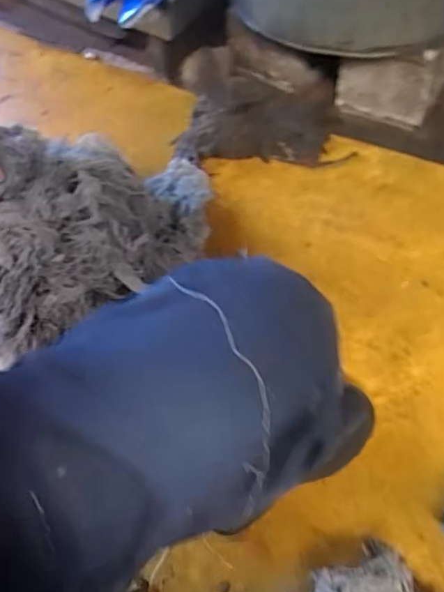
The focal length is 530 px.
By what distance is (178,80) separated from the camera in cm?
124.0

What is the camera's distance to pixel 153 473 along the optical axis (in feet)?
1.028

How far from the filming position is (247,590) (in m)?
0.688

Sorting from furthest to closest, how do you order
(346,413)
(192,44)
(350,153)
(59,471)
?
(192,44) → (350,153) → (346,413) → (59,471)

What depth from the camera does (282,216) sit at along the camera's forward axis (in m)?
0.960

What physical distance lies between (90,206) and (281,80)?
1.850 feet

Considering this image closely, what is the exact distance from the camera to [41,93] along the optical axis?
120.2cm

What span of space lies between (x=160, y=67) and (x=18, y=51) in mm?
378

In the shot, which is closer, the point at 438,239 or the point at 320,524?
the point at 320,524

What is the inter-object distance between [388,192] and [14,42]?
1.035 metres

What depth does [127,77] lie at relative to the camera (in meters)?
1.209

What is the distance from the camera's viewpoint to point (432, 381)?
789 mm

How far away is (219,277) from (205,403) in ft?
0.245

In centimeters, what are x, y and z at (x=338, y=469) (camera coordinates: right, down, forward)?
(15.8, 23.3, 73.8)

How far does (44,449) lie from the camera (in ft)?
1.022

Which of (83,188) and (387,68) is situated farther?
(387,68)

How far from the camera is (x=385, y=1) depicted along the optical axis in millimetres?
838

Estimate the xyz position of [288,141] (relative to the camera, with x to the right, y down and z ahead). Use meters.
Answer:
(0.134, -0.311, 1.037)

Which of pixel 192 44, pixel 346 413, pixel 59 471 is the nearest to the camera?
pixel 59 471

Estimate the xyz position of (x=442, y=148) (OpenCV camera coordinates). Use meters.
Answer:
(0.447, -0.297, 1.034)

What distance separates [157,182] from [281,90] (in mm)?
349

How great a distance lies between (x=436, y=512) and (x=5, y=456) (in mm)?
587

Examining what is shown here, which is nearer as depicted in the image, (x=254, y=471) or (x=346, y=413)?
(x=254, y=471)
